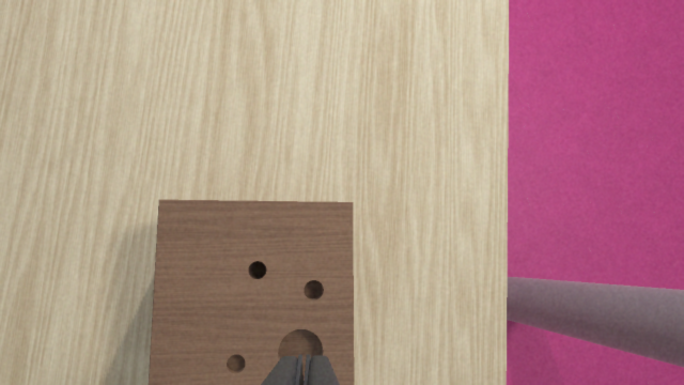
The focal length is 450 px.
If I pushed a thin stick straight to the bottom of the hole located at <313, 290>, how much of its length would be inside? ~1.0 centimeters
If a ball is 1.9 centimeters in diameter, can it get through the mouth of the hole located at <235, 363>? no
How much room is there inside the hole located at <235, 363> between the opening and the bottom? ~0.6 centimeters
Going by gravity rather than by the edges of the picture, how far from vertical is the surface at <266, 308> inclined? ~90 deg
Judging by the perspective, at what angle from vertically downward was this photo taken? ~11 deg
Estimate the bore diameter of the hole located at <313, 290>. ~1.0 centimeters
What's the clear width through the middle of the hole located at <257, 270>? ~0.9 centimeters
